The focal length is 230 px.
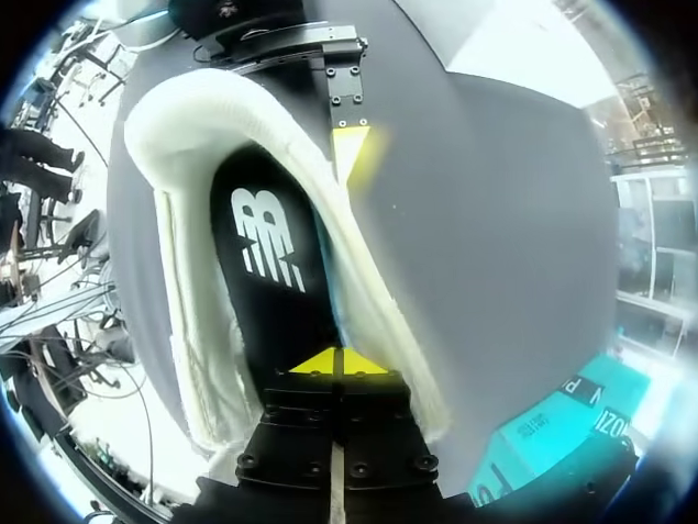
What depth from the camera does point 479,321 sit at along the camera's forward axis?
0.168 meters

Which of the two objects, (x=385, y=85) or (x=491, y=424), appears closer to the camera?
(x=385, y=85)

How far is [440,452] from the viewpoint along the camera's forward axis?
183mm

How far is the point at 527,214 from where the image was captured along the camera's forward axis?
16.2 cm

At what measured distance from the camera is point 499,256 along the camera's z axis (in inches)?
6.43

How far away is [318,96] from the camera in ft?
0.463

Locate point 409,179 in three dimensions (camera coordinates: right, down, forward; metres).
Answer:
(0.043, -0.058, 0.153)

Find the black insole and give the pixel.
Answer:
[274, 263]

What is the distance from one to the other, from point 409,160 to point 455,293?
0.104m

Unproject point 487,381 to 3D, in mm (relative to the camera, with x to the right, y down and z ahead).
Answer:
(137, 117, 176)

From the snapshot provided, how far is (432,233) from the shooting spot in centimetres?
15.7

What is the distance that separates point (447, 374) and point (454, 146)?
0.187m

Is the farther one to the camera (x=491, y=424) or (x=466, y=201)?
(x=491, y=424)

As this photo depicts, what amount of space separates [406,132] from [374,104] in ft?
0.106

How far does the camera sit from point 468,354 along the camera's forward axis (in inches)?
6.70

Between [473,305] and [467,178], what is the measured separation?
10.1cm

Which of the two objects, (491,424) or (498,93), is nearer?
(498,93)

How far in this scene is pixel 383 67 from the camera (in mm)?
142
